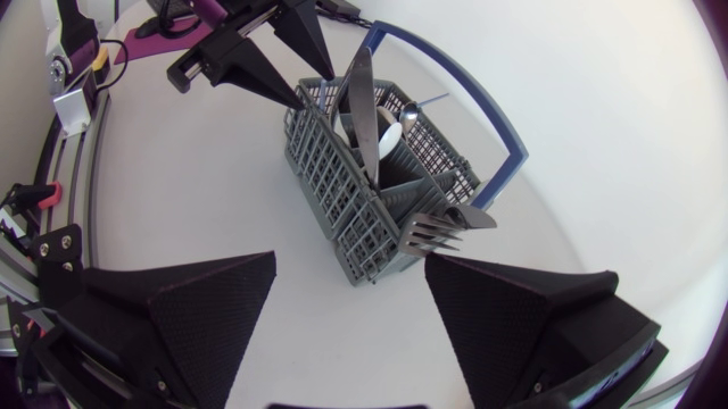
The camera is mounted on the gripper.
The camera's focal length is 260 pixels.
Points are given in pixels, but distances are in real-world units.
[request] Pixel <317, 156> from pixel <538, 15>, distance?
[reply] Pixel <317, 156> and pixel <538, 15> are 711 mm apart.
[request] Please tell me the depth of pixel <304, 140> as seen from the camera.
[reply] Pixel <304, 140> appears at a camera distance of 294 mm.
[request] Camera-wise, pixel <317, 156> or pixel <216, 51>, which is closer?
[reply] Out of pixel <317, 156> and pixel <216, 51>, closest to the camera is pixel <216, 51>.
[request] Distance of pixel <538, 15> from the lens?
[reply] The picture puts pixel <538, 15> at a depth of 435 mm.
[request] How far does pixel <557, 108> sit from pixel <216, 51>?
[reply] The 3D distance between pixel <216, 51> and pixel <557, 108> comes to 730 mm.
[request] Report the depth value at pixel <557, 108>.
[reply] Pixel <557, 108> sits 494 mm from the camera.
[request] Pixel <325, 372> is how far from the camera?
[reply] Looking through the camera, pixel <325, 372> is about 208 mm away.
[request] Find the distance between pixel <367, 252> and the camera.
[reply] Along the camera's viewing axis, pixel <367, 252> is 226 mm out.
